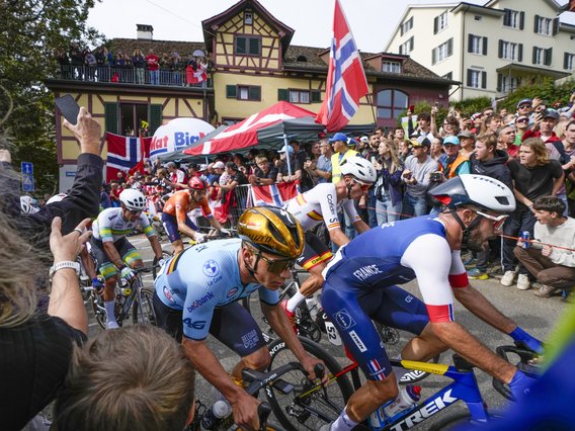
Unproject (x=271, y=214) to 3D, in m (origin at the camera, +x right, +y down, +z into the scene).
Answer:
(-0.09, 0.00, 2.37)

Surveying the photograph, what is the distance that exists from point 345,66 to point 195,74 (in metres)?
18.7

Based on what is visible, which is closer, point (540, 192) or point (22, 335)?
point (22, 335)

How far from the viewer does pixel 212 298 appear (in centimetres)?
234

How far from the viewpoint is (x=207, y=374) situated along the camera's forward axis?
7.27 ft

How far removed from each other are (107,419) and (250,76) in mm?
28441

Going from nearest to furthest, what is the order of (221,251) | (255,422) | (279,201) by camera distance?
(255,422)
(221,251)
(279,201)

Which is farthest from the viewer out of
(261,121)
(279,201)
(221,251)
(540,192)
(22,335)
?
(261,121)

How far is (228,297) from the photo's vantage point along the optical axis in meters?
2.52

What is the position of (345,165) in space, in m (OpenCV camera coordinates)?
(0.63, -0.54, 4.31)

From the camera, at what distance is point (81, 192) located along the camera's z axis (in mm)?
2004

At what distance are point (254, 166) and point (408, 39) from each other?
39414mm

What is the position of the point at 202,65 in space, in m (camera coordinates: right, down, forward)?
(-5.44, -9.68, 25.67)

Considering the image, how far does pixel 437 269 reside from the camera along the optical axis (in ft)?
7.25

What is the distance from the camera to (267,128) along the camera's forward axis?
1163 centimetres

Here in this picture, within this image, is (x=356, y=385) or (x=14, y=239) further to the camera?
(x=356, y=385)

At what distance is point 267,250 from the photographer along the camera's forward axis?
7.48ft

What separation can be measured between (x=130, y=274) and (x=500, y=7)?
44308 millimetres

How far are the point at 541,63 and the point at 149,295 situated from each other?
48100 mm

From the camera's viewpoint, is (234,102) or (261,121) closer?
(261,121)

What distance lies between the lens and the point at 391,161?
792cm

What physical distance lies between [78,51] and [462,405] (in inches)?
1081

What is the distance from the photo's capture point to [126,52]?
3047 cm
